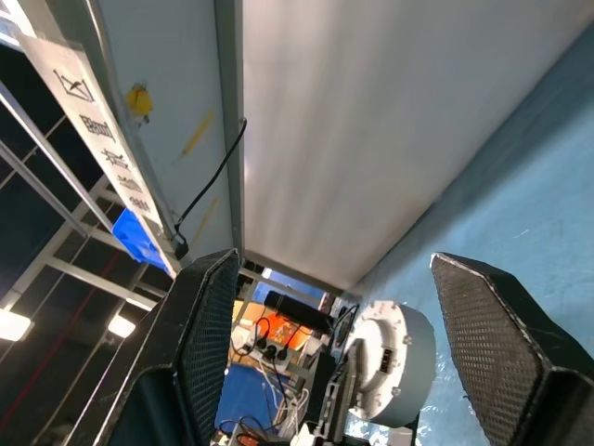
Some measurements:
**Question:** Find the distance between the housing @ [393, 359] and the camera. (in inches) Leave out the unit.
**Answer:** 10.1

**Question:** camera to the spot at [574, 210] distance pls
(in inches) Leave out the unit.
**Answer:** 11.6

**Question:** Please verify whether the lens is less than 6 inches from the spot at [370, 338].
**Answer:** nope

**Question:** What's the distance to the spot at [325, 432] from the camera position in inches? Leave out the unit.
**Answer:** 10.0

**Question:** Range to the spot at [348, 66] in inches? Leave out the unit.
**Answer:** 21.9

